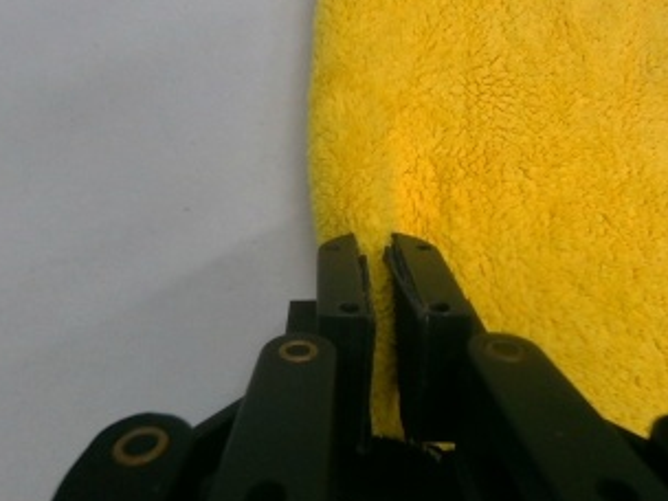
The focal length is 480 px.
Operator: Calculate the distance from the spot at x=629, y=196 to the spot at x=69, y=53. Use mm. Just the number.
Robot: 154
Operator: Along the optical axis, what's the offset from the spot at x=458, y=326 to the spot at x=629, y=196? Use mm. Just the number.
Robot: 40
Operator: In three-dimensional space, how far apart are the spot at x=212, y=295 and the spot at x=458, y=326? Use mm. Just the number.
Robot: 63
Operator: Could you estimate how far the spot at x=126, y=194 is from the camera? Use mm. Just the number.
Robot: 121
Operator: Depth reading at the spot at x=212, y=295? Use mm. Just the number.
Robot: 115
